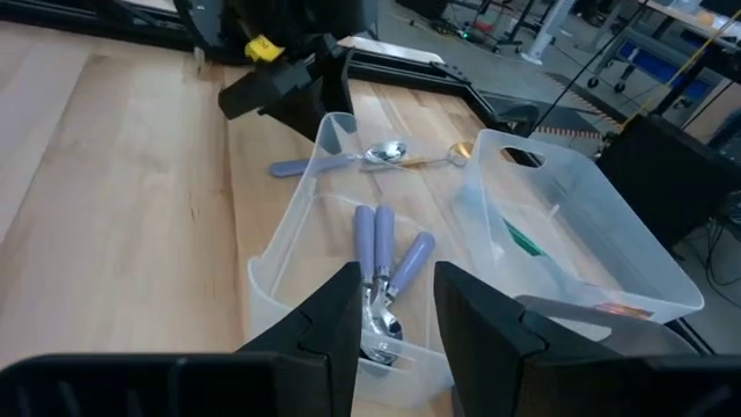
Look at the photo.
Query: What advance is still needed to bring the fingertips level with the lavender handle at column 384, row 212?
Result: 22.7 cm
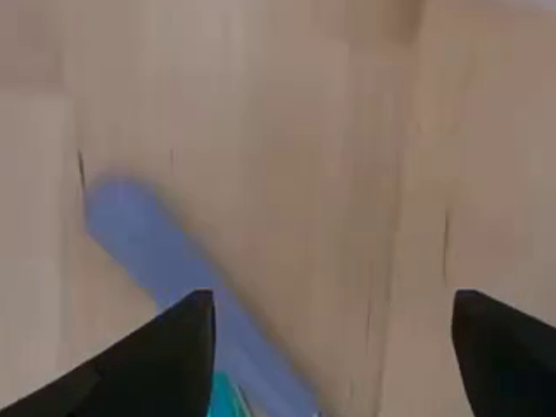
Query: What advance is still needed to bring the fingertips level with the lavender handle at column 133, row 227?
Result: 3.9 cm
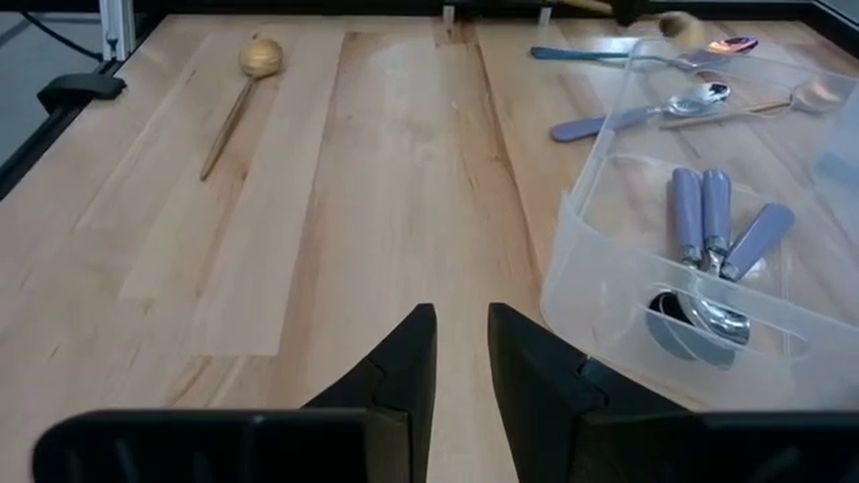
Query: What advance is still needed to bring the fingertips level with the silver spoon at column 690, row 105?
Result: 29.7 cm
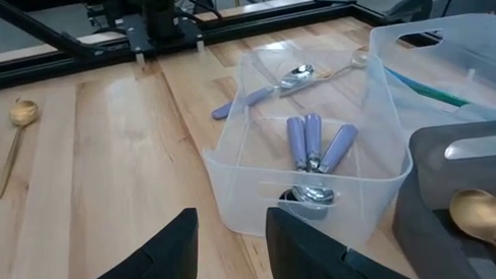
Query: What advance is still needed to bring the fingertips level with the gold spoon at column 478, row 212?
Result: 12.7 cm
